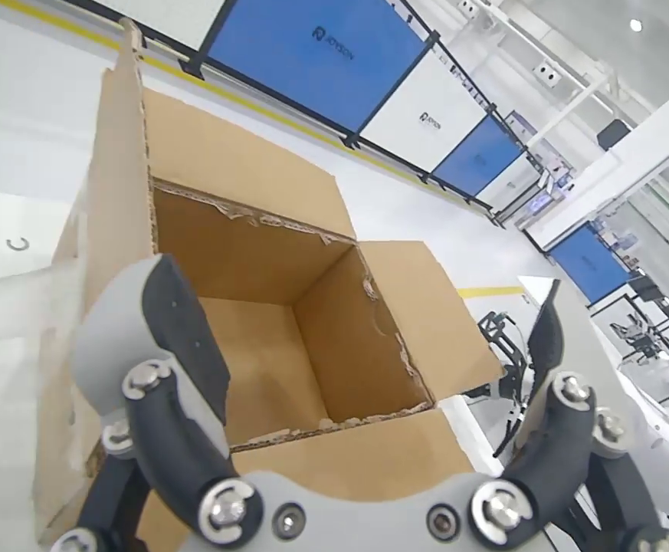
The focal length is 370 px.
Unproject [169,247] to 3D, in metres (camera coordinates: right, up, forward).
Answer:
(-0.173, 0.030, 0.396)

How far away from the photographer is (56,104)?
1.386 meters

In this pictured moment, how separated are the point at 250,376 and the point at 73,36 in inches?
81.68

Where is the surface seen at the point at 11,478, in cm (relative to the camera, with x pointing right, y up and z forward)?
(-23.8, -14.9, 27.6)

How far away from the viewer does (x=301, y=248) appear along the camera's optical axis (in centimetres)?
46.2

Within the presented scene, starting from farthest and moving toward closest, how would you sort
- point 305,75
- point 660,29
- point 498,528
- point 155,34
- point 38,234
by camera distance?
point 660,29
point 305,75
point 155,34
point 38,234
point 498,528

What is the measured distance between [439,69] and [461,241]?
5.486 feet

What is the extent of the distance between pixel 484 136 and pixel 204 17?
3.046m

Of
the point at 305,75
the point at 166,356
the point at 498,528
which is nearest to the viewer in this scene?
the point at 498,528

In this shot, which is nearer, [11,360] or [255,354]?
[11,360]

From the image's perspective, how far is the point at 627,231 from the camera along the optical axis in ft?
19.198

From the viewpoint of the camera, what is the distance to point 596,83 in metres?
5.105

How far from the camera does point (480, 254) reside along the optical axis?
3910 mm

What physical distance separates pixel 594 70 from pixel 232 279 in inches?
279.22

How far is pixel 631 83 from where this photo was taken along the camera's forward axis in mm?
4872

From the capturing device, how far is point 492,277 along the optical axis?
11.969ft

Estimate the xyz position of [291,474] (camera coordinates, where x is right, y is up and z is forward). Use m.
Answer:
(-0.026, -0.122, 0.229)

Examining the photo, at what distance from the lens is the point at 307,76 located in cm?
256.5

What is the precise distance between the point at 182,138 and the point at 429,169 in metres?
3.992

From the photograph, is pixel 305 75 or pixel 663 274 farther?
pixel 663 274

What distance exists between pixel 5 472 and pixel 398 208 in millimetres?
3061

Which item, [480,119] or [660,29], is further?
[660,29]

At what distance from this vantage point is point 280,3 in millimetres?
2095
